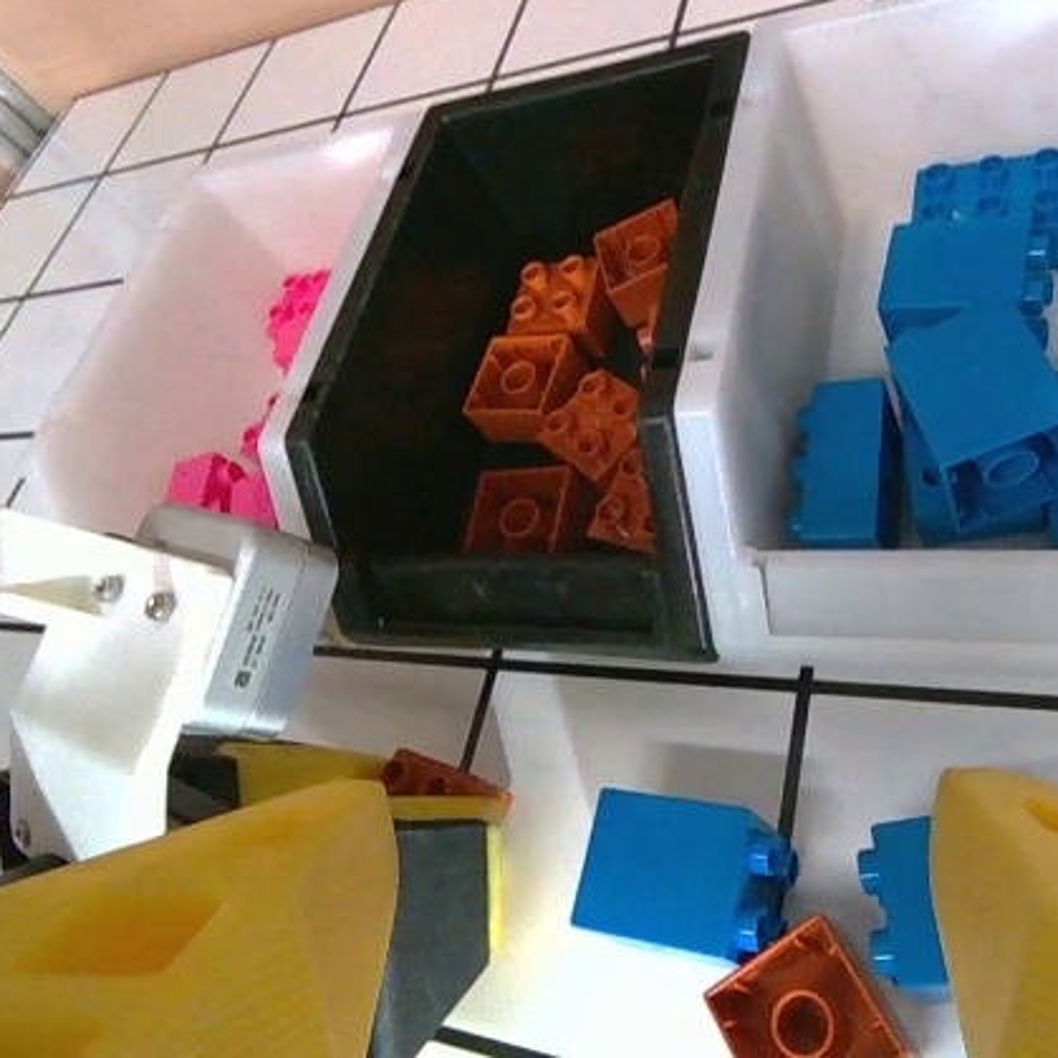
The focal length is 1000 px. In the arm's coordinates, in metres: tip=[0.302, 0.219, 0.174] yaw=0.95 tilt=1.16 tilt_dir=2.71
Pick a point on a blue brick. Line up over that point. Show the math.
Blue brick: pixel (683, 872)
Where the gripper would land: (960, 1046)
Error right in the picture ≈ -0.049 m
Error up in the picture ≈ 0.034 m
Picture right, in the arm's axes = (cos(yaw), sin(yaw)) = (cos(0.95), sin(0.95)) = (0.582, 0.813)
Picture up, in the arm's axes = (-sin(yaw), cos(yaw)) = (-0.813, 0.582)
Move = error right × picture right + error up × picture up = -0.049 × (0.582, 0.813) + 0.034 × (-0.813, 0.582) = (-0.056, -0.020) m
Goal = tip + move = (0.302, 0.219) + (-0.056, -0.020) = (0.246, 0.199) m
Length of the move = √((-0.056)² + (-0.020)²) = 0.059 m
Lined up before the move (within 0.02 m)? 0.059 ≥ 0.02, so no
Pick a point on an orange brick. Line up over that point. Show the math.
Orange brick: pixel (801, 1011)
Where the gripper would land: (960, 1046)
Error right in the picture ≈ -0.028 m
Error up in the picture ≈ 0.007 m
Picture right, in the arm's axes = (cos(yaw), sin(yaw)) = (cos(0.95), sin(0.95)) = (0.582, 0.813)
Picture up, in the arm's axes = (-sin(yaw), cos(yaw)) = (-0.813, 0.582)
Move = error right × picture right + error up × picture up = -0.028 × (0.582, 0.813) + 0.007 × (-0.813, 0.582) = (-0.022, -0.019) m
Goal = tip + move = (0.302, 0.219) + (-0.022, -0.019) = (0.280, 0.200) m
Length of the move = √((-0.022)² + (-0.019)²) = 0.029 m
Lined up before the move (within 0.02 m)? 0.029 ≥ 0.02, so no
